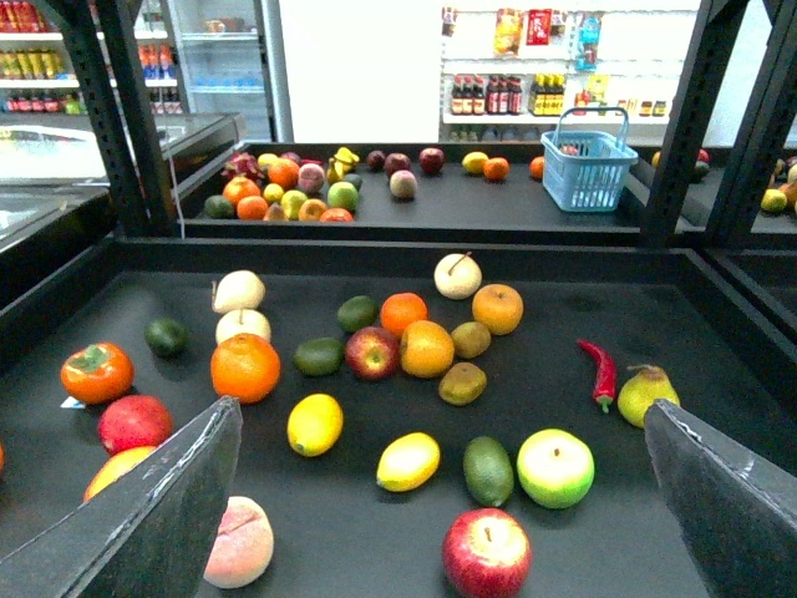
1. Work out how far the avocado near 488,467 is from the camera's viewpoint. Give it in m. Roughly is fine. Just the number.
0.55
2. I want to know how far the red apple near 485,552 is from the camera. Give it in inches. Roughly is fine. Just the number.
18
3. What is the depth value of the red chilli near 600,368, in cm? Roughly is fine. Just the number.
74
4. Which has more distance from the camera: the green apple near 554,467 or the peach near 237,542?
green apple
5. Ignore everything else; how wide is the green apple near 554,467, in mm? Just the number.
86
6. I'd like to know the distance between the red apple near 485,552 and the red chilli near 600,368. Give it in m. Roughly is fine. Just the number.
0.39
